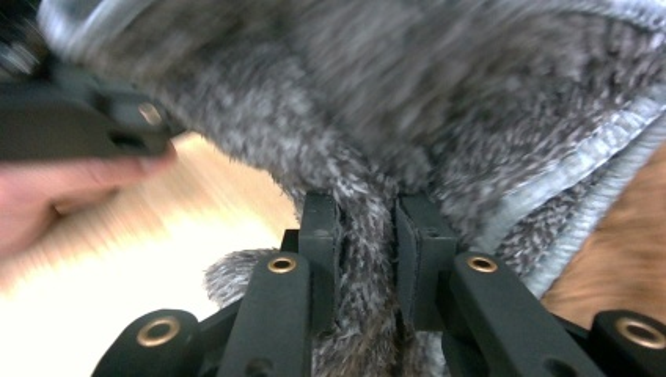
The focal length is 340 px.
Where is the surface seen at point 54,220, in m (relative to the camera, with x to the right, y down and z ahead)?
(-0.145, 0.016, 0.176)

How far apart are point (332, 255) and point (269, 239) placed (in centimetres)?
10.3

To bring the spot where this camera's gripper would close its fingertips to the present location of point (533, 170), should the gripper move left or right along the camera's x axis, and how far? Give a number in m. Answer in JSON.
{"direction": "right", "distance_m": 0.042}

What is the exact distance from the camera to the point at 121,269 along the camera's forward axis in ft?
0.55

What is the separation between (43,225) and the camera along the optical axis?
168 millimetres

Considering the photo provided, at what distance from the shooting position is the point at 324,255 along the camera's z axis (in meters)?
0.07

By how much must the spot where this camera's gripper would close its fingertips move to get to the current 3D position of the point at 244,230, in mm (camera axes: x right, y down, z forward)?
(-54, 13, 63)

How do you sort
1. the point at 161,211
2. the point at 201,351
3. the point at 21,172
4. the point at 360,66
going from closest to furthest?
the point at 201,351 < the point at 360,66 < the point at 21,172 < the point at 161,211

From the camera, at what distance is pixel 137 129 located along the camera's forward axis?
130 mm

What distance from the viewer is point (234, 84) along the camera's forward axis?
8.6 cm

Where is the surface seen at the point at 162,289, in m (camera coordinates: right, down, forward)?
(-0.081, 0.048, 0.163)

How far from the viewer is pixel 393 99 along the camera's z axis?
3.46 inches

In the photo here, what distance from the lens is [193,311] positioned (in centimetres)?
15.7

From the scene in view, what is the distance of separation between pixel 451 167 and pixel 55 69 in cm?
13.2

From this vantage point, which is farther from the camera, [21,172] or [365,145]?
[21,172]

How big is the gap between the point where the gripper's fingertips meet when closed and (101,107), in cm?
9.9

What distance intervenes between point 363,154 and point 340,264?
0.03m

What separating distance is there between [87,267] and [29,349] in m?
0.04

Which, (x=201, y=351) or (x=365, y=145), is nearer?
(x=201, y=351)

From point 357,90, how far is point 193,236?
0.12 metres

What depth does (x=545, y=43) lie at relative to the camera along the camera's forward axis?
77mm

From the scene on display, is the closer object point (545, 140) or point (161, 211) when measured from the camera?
point (545, 140)

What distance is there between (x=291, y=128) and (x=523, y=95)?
5.9cm

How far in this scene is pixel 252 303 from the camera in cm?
6.0

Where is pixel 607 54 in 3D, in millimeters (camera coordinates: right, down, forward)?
(63, -31, 77)

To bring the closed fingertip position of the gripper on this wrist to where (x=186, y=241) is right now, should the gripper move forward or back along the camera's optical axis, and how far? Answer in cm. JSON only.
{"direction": "forward", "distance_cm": 6.1}

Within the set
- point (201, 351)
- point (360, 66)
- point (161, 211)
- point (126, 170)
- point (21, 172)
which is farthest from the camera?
point (161, 211)
